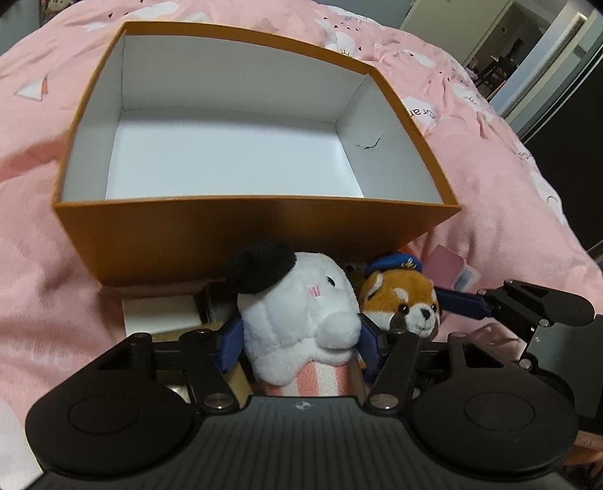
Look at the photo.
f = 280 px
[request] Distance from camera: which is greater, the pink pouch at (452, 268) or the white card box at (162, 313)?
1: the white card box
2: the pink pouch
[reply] 2
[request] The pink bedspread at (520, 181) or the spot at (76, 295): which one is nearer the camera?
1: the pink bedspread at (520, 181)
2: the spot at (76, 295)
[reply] 2
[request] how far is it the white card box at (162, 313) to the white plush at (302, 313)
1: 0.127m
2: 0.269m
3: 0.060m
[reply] 1
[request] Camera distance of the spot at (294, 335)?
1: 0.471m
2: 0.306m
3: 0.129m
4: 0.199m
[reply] 3
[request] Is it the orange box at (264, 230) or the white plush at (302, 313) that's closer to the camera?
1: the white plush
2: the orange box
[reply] 1
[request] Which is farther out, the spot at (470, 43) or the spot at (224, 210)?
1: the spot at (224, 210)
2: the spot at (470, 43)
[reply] 2
